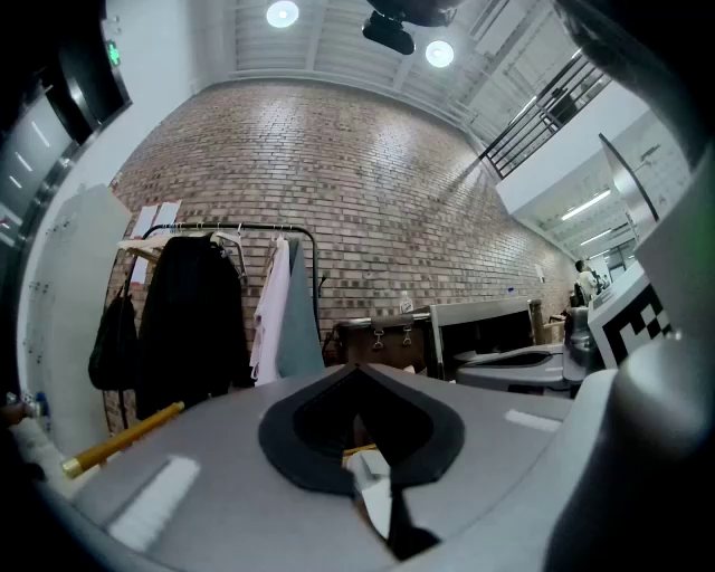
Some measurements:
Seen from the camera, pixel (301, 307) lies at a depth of 48 cm.
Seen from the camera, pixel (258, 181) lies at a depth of 107 cm.
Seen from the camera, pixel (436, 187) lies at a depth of 167 cm.
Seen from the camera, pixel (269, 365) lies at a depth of 39 cm.
